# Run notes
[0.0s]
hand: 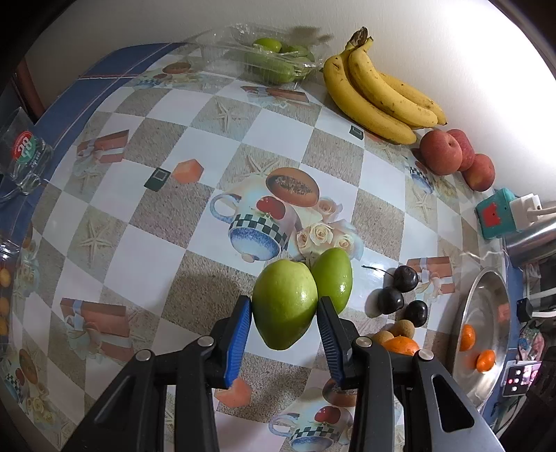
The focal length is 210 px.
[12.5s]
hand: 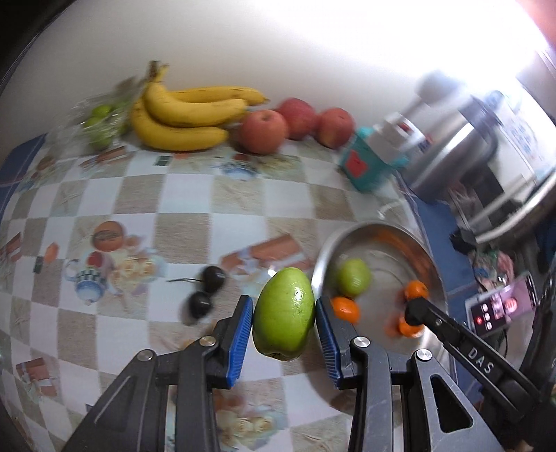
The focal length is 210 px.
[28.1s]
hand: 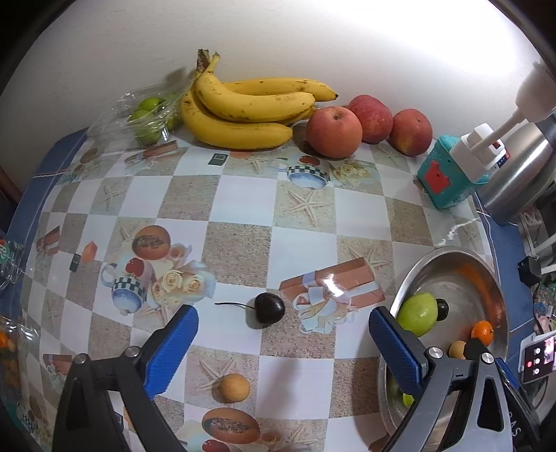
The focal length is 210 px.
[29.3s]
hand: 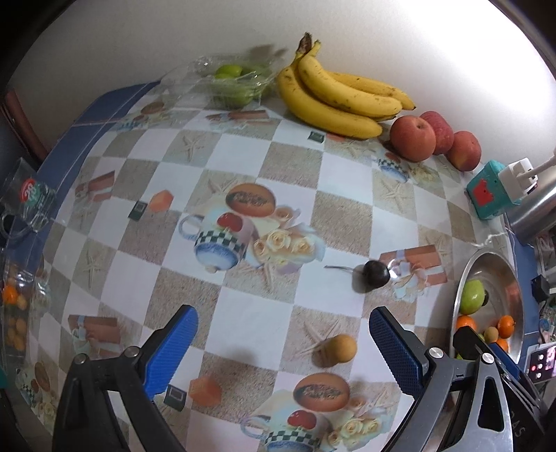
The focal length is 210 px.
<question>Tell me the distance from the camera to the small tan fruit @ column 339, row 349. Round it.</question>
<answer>approx. 15 cm</answer>
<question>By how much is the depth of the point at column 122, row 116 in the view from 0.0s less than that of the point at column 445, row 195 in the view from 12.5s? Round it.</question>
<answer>28 cm</answer>
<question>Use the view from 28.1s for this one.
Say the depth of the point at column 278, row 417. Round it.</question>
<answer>approx. 14 cm</answer>
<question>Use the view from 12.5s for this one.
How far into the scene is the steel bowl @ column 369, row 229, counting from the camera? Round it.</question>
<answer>approx. 27 cm</answer>
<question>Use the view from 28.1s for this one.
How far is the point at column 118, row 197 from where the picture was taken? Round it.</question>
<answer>approx. 22 cm</answer>
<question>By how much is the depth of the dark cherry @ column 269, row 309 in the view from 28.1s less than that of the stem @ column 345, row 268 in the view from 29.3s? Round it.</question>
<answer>3 cm</answer>
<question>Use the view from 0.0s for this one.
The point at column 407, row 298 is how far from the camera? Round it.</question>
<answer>approx. 20 cm</answer>
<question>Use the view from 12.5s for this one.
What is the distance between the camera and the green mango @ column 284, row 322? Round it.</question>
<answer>approx. 10 cm</answer>
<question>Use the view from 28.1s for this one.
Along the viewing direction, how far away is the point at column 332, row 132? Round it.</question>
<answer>approx. 22 cm</answer>
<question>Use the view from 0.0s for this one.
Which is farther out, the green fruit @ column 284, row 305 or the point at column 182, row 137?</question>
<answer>the point at column 182, row 137</answer>
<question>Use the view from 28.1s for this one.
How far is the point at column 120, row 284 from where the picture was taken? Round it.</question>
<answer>approx. 18 cm</answer>
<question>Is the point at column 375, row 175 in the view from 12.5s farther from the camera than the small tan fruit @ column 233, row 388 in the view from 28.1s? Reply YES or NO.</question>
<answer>YES</answer>
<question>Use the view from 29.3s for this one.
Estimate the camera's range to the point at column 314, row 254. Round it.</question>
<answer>approx. 20 cm</answer>
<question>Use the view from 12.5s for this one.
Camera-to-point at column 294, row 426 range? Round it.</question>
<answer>approx. 16 cm</answer>
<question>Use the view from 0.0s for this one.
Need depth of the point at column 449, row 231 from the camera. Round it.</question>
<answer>approx. 24 cm</answer>
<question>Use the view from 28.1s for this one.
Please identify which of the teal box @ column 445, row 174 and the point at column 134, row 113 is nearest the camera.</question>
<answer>the teal box @ column 445, row 174</answer>
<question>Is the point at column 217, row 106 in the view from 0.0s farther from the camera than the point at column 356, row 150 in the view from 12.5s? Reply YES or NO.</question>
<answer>NO</answer>
